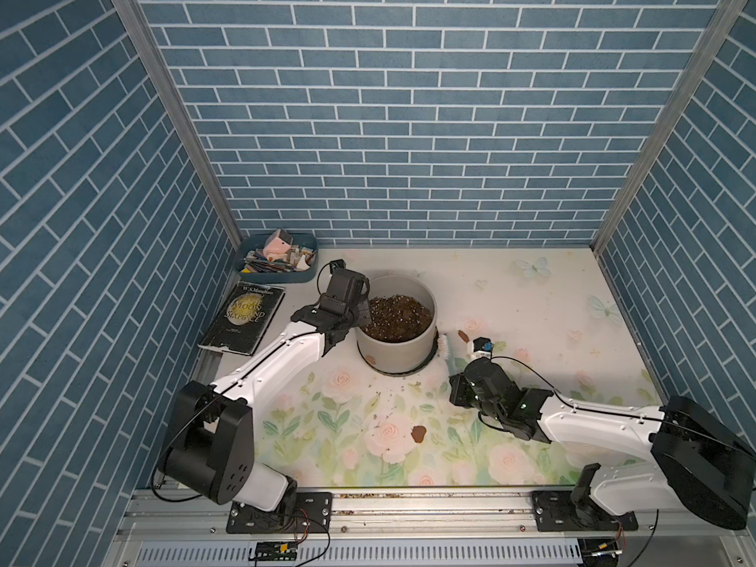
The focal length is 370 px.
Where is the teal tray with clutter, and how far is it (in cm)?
(277, 257), 113.3 cm
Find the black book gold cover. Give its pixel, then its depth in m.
(238, 327), 1.012 m
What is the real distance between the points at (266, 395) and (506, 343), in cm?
68.0
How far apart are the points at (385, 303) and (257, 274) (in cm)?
44.2
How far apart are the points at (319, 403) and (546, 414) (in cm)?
53.6
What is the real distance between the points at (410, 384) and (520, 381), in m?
0.275
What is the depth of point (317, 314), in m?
0.633
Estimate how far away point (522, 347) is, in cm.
99.9
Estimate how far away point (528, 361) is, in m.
0.976
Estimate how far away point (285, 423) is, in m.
0.871
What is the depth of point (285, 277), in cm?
112.3
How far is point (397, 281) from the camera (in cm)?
91.4
